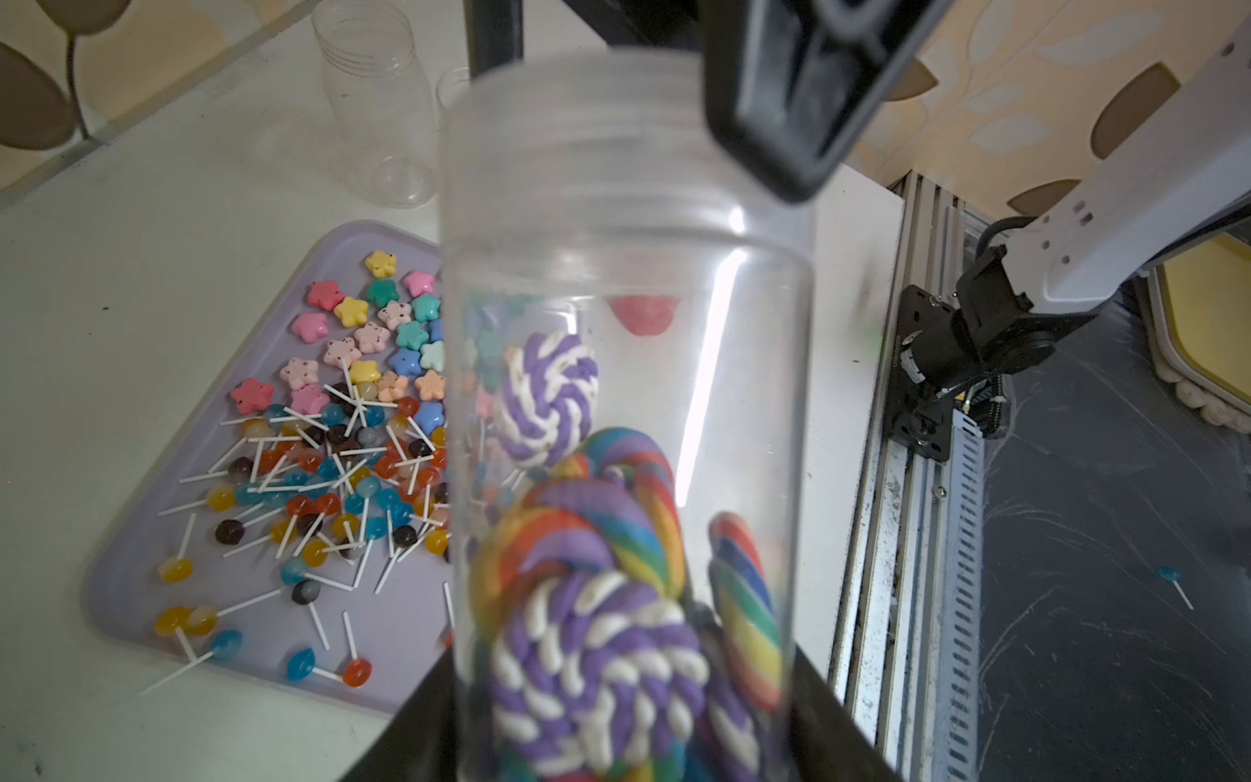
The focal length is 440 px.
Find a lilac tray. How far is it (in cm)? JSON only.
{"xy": [401, 617], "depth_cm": 28.5}
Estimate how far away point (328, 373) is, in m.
0.325
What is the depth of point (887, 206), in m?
0.576
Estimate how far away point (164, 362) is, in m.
0.308
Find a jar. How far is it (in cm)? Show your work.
Pixel: (375, 83)
Endpoints: (334, 114), (428, 84)
Size in the image = √((428 − 334)² + (114 − 84)²) = 99 px
Real size ≈ 7.2 cm
Depth = focal length × real size / size in the image = 440 × 7.2 / 99 = 32.0 cm
